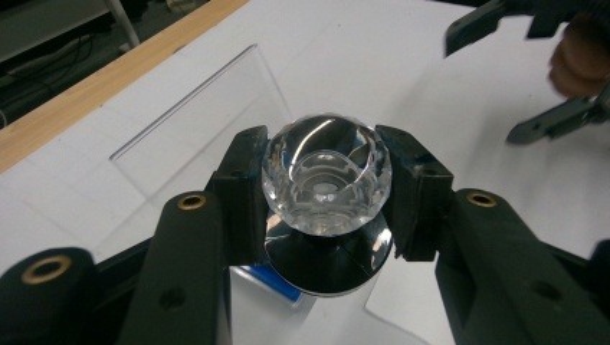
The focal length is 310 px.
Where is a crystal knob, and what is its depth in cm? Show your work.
Pixel: (327, 168)
Endpoints: (326, 114), (326, 236)
Apparent span = 236 - 114 = 122 px
Real span ≈ 3.8 cm
Depth = focal length * real span / apparent span = 310 * 3.8 / 122 = 9.7 cm
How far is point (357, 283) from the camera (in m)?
0.103
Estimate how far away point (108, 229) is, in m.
0.252
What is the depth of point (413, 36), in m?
0.411
